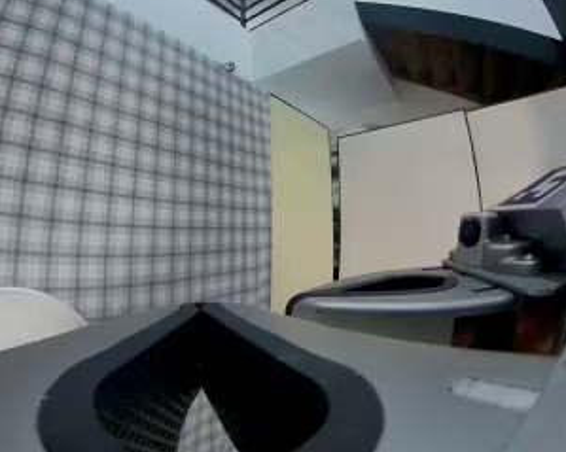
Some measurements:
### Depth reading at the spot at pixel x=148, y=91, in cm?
Approx. 74 cm.

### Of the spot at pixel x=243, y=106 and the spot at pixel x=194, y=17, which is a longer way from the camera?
The spot at pixel x=194, y=17.

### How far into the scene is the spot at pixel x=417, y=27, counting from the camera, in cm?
Approx. 179 cm.

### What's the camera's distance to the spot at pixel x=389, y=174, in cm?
Approx. 194 cm.

